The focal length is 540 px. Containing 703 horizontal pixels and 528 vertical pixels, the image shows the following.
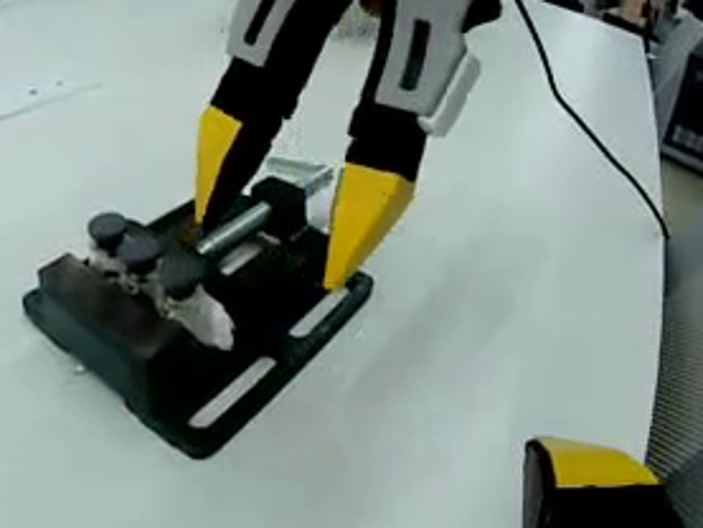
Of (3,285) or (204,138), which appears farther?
(3,285)

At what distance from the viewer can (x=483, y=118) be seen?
0.582 meters

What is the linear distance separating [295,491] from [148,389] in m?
0.074

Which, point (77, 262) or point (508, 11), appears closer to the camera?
point (77, 262)

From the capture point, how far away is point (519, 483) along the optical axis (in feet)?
0.743

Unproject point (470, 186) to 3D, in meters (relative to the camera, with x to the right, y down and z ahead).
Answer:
(0.102, -0.063, 0.443)

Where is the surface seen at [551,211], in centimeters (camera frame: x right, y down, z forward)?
(17.3, -4.1, 43.5)

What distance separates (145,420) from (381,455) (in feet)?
0.342

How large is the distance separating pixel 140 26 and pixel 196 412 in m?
0.692

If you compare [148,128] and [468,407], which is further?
[148,128]

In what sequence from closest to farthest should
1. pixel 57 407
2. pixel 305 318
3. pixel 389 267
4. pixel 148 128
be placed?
pixel 57 407 < pixel 305 318 < pixel 389 267 < pixel 148 128

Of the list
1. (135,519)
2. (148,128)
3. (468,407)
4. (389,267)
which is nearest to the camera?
(135,519)

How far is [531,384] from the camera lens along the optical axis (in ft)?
0.908

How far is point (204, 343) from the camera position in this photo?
0.728 feet

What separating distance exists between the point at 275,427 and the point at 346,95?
42.6 centimetres

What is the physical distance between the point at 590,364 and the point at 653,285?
0.129 m

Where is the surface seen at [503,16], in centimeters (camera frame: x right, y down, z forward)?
(40.6, -60.1, 121.1)

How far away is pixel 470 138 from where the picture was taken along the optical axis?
1.731 feet

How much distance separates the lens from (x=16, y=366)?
0.220m

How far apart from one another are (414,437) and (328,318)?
0.079 meters

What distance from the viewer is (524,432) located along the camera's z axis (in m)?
0.251

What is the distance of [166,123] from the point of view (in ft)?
1.486

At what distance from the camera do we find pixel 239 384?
0.242 m
